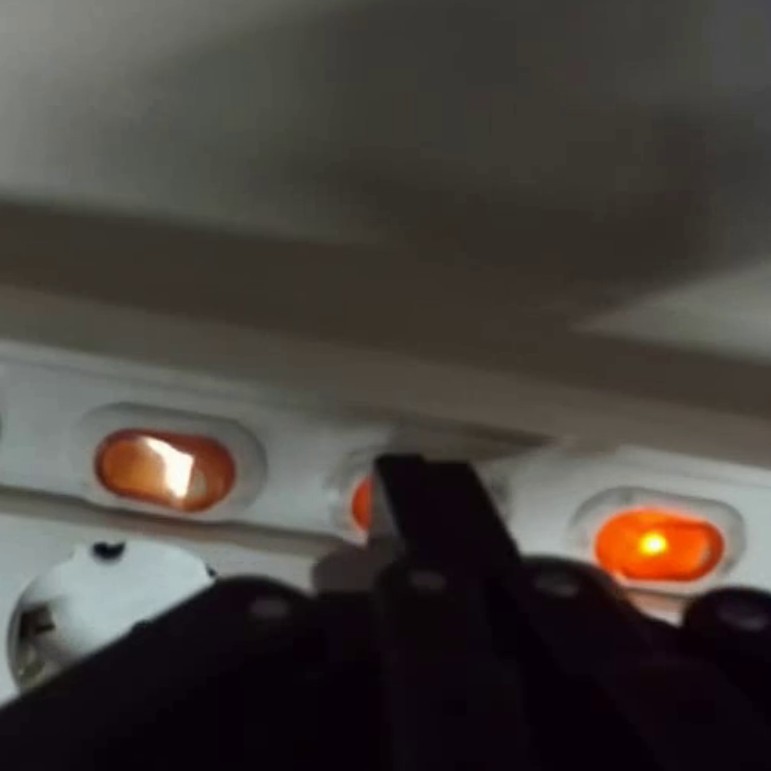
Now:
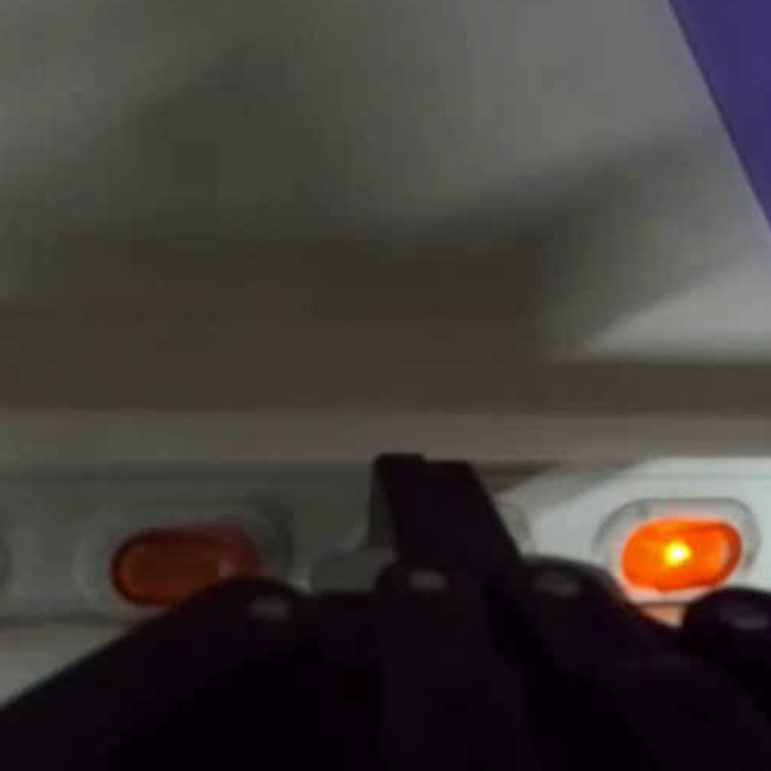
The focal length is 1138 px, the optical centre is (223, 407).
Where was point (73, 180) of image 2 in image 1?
[132, 79]
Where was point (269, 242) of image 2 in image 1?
[316, 169]
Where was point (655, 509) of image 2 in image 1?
[639, 499]
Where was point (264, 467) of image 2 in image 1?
[253, 390]
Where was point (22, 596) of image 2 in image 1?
[9, 468]
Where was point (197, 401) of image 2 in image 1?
[222, 311]
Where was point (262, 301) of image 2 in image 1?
[301, 226]
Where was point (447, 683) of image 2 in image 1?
on the gripper
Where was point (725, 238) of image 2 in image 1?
out of view
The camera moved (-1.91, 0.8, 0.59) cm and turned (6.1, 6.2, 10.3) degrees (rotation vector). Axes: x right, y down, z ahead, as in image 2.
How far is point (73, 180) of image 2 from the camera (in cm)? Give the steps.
Match in image 1: (132, 79)
Lens distortion: small
Corrected for the turn = (132, 79) rotated by (-6.1, -6.2, -10.3) degrees = (-36, 234)
Shift in x = -36 - 73 = -109 px
Pixels from centre = -36 - 223 = -259 px
Depth = (focal length * move right - pixels from centre * move ahead) / shift = (1138 * (-1.91) - (-259) * 0.59) / (-109) = (-2173.58 - (-152.81)) / (-109) = -2020.77 / (-109) = 18.5 cm
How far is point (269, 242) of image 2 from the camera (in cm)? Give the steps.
Match in image 1: (316, 169)
Lens distortion: small
Corrected for the turn = (316, 169) rotated by (-6.1, -6.2, -10.3) degrees = (160, 291)
Shift in x = 160 - 269 = -109 px
Pixels from centre = 160 - 223 = -63 px
Depth = (focal length * move right - pixels from centre * move ahead) / shift = (1138 * (-1.91) - (-63) * 0.59) / (-109) = (-2173.58 - (-37.17)) / (-109) = -2136.41 / (-109) = 19.6 cm
